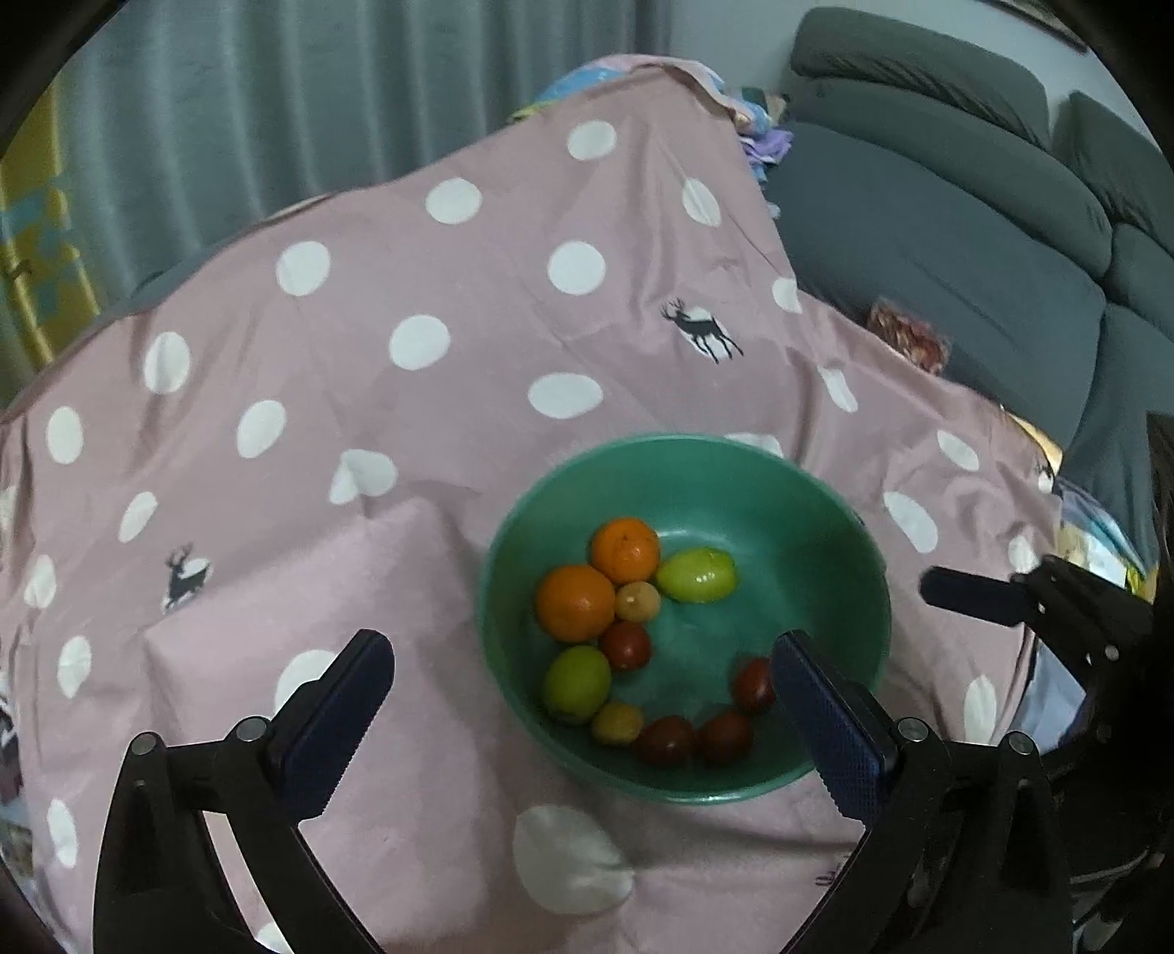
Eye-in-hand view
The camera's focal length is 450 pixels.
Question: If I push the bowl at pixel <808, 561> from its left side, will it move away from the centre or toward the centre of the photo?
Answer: Away from the centre

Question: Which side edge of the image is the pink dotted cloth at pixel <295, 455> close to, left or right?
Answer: Left

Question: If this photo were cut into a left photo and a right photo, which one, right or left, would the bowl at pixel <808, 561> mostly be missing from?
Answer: Left

